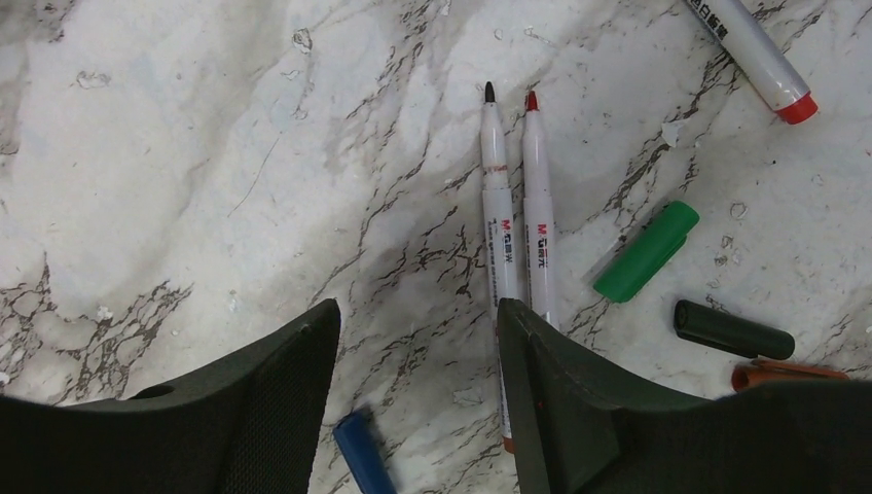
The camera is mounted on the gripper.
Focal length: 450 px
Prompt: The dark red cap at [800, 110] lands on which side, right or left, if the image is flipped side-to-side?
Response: left

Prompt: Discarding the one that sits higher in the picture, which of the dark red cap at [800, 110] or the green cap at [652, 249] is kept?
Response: the green cap

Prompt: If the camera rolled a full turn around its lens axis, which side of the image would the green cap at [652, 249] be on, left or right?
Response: right

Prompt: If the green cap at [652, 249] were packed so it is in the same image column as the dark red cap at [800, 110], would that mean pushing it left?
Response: no

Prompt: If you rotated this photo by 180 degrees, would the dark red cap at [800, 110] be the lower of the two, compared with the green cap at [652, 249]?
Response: yes

